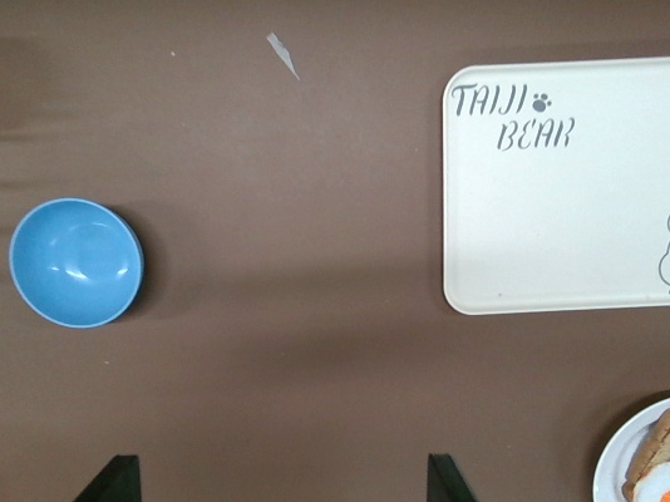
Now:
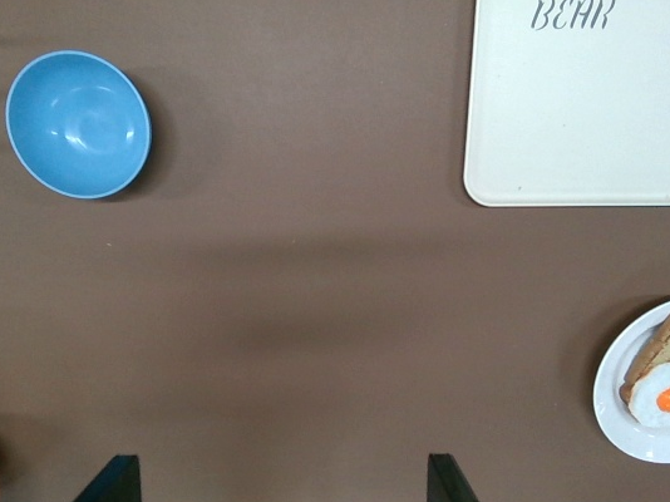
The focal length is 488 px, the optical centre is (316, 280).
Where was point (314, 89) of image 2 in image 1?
[295, 214]
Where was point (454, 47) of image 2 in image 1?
[426, 169]
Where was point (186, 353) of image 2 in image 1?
[182, 464]
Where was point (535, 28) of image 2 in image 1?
[501, 149]
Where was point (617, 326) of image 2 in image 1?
[612, 425]
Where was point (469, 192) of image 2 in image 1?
[450, 302]
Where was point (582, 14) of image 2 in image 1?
[545, 134]
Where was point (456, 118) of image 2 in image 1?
[432, 233]
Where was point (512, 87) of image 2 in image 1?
[484, 202]
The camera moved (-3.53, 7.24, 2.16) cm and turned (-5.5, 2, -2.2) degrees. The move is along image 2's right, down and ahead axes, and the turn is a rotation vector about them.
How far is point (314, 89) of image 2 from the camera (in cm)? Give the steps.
Match in image 1: (295, 214)
Lens distortion: small
Without the rotation = (295, 214) rotated by (5.5, -2, 2.2) degrees = (281, 164)
Disparity in y = 164 - 89 = 75 px
Pixels from centre = 164 - 280 = -116 px
Depth = (focal length · move down - pixels from centre · move ahead) / disparity = (488 · 7.24 - (-116) · 2.16) / 75 = (3533.12 - (-250.56)) / 75 = 3783.68 / 75 = 50.4 cm
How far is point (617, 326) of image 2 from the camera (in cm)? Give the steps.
Match in image 1: (612, 425)
Lens distortion: small
Without the rotation = (612, 425) rotated by (5.5, -2, 2.2) degrees = (578, 383)
Disparity in y = 383 - 326 = 57 px
Pixels from centre = 383 - 280 = 103 px
Depth = (focal length · move down - pixels from centre · move ahead) / disparity = (488 · 7.24 - 103 · 2.16) / 57 = (3533.12 - 222.48) / 57 = 3310.64 / 57 = 58.1 cm
